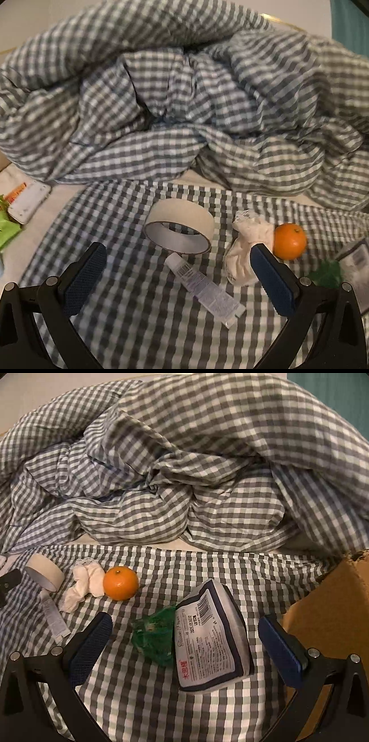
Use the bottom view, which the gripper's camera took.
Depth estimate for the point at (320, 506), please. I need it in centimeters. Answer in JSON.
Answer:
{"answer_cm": 18.7}
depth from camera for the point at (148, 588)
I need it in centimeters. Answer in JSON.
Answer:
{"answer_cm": 27.1}
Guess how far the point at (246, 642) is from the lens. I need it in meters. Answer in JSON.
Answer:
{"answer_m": 0.146}
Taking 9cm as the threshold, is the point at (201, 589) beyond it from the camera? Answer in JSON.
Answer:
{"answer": true}
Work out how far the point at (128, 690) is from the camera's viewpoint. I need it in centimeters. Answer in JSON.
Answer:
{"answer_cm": 15.5}
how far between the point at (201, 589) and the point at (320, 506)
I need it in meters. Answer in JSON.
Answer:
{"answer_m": 0.208}
